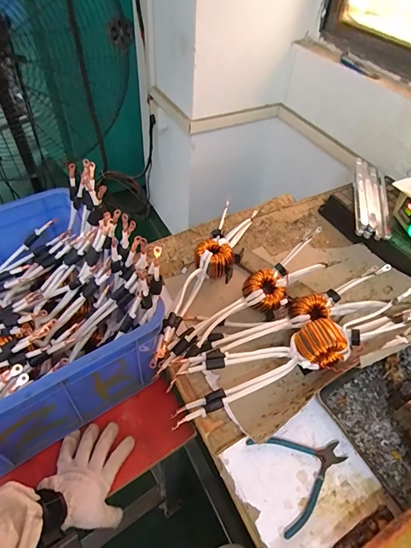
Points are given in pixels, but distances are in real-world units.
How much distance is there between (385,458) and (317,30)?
1.297 meters

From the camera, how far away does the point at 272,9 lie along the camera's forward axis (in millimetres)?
1167

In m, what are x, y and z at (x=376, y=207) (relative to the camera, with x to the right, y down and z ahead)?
(0.424, -0.164, 0.866)

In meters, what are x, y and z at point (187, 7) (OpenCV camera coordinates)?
(-0.066, -0.957, 1.255)

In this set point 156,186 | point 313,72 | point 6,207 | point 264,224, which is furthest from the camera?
point 156,186

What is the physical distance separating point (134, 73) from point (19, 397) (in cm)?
161.1

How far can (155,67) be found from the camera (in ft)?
4.642

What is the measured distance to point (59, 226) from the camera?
2.548ft

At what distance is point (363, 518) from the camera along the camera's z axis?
0.488 meters

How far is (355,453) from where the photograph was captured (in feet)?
1.788

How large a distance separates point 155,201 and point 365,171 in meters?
1.275

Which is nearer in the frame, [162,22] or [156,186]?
[162,22]

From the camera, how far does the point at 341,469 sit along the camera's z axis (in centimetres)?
53.1

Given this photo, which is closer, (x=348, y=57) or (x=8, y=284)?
(x=8, y=284)

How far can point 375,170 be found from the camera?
100.7 centimetres

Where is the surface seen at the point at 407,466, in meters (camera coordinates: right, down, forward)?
(0.309, 0.295, 0.536)

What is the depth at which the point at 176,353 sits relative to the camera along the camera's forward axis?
2.108 ft

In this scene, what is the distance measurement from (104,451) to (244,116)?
1.166 m

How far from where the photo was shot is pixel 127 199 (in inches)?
83.13

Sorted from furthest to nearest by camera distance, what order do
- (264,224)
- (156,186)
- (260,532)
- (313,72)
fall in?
(156,186) > (313,72) > (264,224) > (260,532)

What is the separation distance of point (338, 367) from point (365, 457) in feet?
0.466

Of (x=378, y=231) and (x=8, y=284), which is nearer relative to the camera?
(x=8, y=284)

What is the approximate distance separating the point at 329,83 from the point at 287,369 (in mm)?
1024
